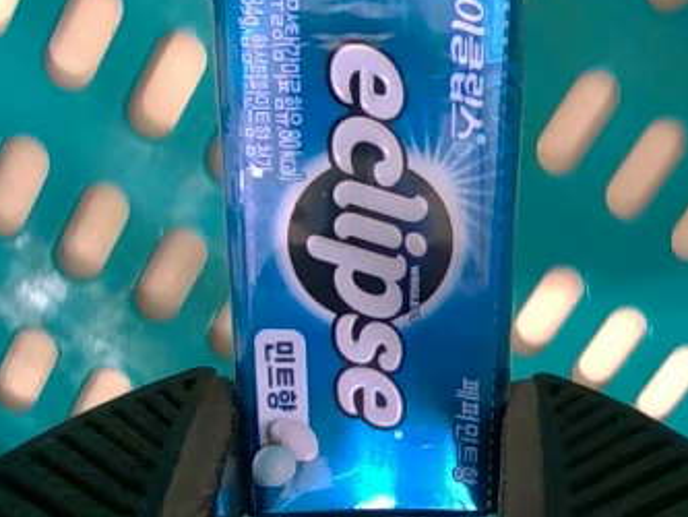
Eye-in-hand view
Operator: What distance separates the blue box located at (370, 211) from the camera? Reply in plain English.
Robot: 109 mm from the camera.
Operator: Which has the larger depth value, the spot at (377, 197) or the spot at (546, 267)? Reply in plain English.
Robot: The more distant is the spot at (546, 267).
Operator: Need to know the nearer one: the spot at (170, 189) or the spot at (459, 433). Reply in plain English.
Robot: Closer: the spot at (459, 433)
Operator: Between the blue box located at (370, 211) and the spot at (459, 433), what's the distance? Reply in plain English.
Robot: roughly 34 mm
